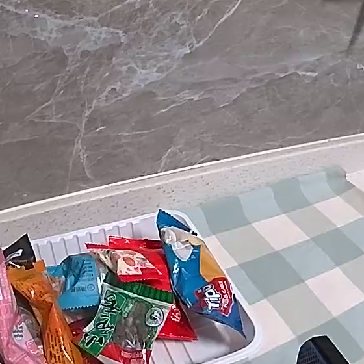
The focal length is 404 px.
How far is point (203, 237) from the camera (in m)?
0.509
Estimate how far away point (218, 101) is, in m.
0.494
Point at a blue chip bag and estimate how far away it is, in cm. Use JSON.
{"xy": [199, 280], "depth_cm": 37.3}
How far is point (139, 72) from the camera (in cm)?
42.6
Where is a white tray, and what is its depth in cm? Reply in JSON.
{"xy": [205, 361], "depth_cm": 37.2}
